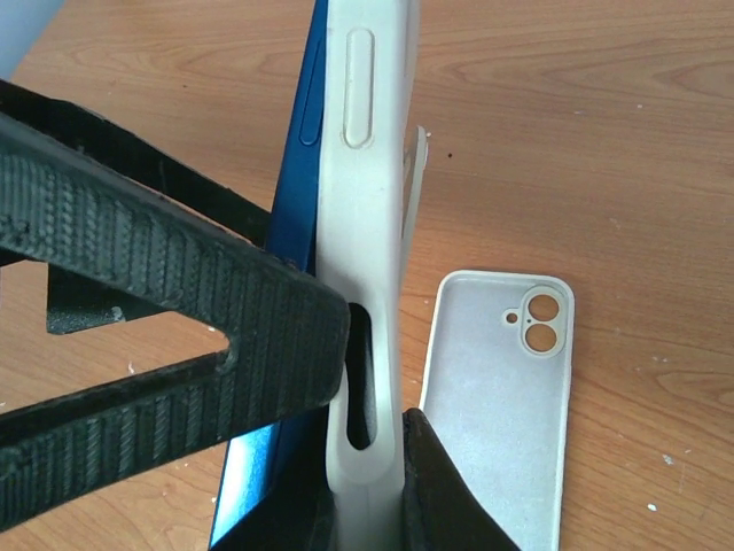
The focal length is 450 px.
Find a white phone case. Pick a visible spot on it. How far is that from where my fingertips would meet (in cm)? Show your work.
Where the fingertips would meet: at (373, 426), depth: about 9.6 cm
White phone case: at (498, 378), depth: about 24.6 cm
Forward = object depth - fingertip depth = 24.6 - 9.6 = 15.0 cm
Right of the fingertips: about 7.1 cm
Down from the fingertips: about 2.5 cm
Distance = sqrt(forward^2 + right^2 + down^2) = sqrt(15.0^2 + 7.1^2 + 2.5^2) = 16.8 cm
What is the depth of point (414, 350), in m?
0.271
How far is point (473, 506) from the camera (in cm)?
5.8
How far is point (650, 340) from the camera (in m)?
0.232
